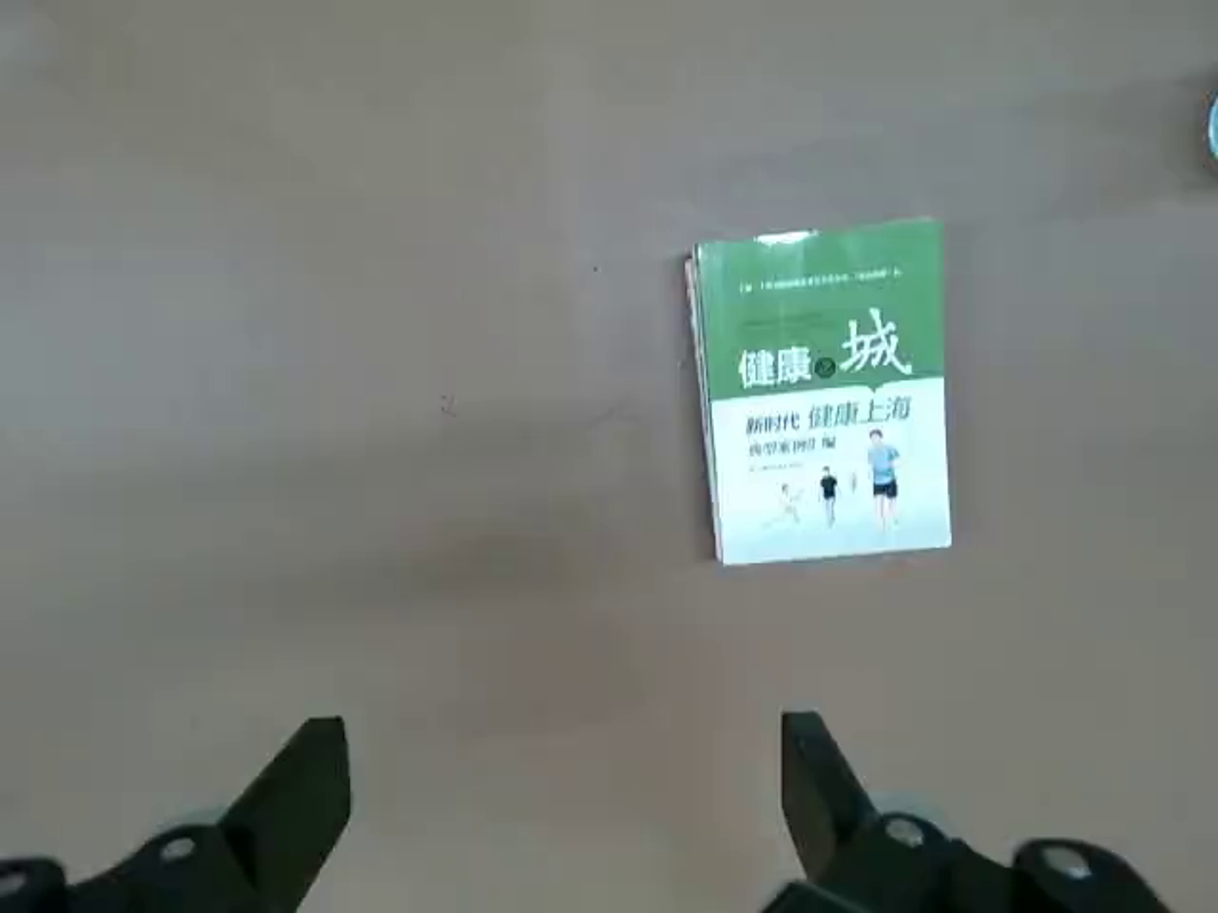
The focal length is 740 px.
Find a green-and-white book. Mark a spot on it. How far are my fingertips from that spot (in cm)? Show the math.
Where the fingertips would meet: at (571, 717), depth ≈ 15.6 cm
Green-and-white book: at (823, 390), depth ≈ 53.7 cm
Forward = object depth − fingertip depth = 53.7 − 15.6 = 38.1 cm
Right of the fingertips ≈ 16.3 cm
Down from the fingertips ≈ -10.5 cm
Straight-line distance = √(forward² + right² + down²) = √(38.1² + 16.3² + (-10.5)²) = 42.7 cm
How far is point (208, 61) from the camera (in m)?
0.545
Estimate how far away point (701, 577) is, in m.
0.605
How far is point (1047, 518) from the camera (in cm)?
59.4
